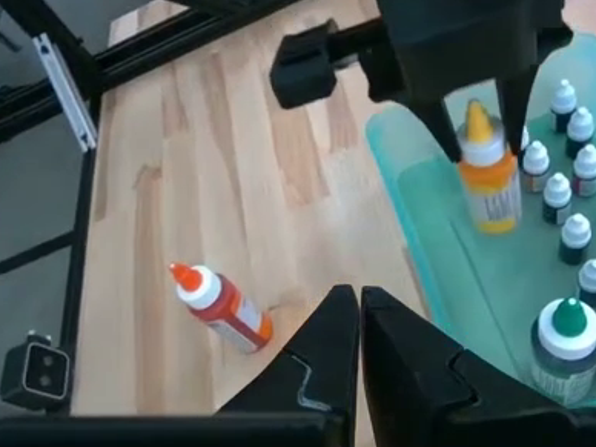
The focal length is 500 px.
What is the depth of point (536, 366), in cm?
27.6
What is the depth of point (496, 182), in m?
0.294
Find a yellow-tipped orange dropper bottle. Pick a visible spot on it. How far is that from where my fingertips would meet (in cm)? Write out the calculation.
Where the fingertips would meet: at (367, 312), depth: about 10.9 cm
Yellow-tipped orange dropper bottle: at (489, 185), depth: about 29.7 cm
Forward = object depth - fingertip depth = 29.7 - 10.9 = 18.8 cm
Right of the fingertips: about 9.1 cm
Down from the fingertips: about -4.4 cm
Straight-line distance = sqrt(forward^2 + right^2 + down^2) = sqrt(18.8^2 + 9.1^2 + (-4.4)^2) = 21.3 cm
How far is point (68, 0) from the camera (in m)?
2.513
